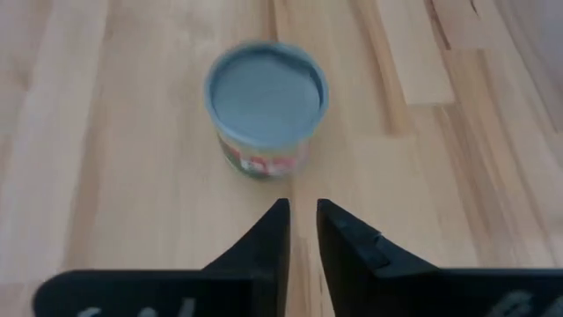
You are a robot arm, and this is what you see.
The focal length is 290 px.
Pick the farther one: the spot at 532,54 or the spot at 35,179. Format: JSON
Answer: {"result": "spot at 532,54"}
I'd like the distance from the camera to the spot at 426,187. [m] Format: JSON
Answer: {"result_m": 0.195}
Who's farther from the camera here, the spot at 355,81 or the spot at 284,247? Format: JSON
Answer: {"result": "spot at 355,81"}
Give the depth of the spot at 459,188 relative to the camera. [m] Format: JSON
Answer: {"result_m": 0.196}
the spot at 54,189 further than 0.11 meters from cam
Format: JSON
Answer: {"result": true}
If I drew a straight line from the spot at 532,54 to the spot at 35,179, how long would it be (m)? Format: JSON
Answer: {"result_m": 0.393}
